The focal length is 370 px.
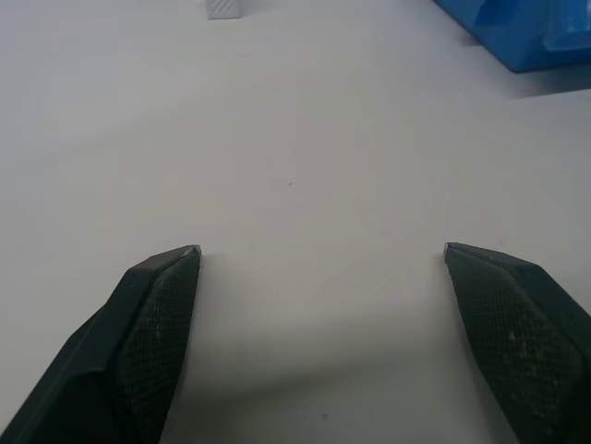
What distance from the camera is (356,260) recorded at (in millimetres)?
108

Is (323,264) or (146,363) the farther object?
(323,264)

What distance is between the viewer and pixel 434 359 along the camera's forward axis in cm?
9.3

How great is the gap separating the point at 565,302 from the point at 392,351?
0.140 feet

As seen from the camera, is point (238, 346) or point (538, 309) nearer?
point (538, 309)

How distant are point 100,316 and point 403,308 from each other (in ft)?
0.246

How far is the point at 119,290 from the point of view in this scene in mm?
69

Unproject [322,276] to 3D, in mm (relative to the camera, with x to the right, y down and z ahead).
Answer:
(8, 15, 107)

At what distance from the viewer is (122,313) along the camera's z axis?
0.064 metres

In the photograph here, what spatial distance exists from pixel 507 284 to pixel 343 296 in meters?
0.042

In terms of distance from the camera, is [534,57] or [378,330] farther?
[534,57]

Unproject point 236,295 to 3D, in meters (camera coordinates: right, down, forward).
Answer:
(-0.016, 0.020, 0.102)

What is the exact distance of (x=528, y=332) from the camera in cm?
6.5

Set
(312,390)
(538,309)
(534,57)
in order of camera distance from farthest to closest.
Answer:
(534,57) > (312,390) > (538,309)

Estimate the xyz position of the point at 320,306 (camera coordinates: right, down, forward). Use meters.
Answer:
(0.007, 0.023, 0.102)

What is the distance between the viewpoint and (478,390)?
0.286ft

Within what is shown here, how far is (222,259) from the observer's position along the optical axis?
0.109 metres

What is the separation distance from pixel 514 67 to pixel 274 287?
0.528 ft

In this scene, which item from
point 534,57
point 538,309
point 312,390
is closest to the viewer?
point 538,309

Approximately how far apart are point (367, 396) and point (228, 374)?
34 mm

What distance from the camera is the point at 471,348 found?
8.6cm

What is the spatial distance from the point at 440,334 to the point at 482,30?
0.169 metres

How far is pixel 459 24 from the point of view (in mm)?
211
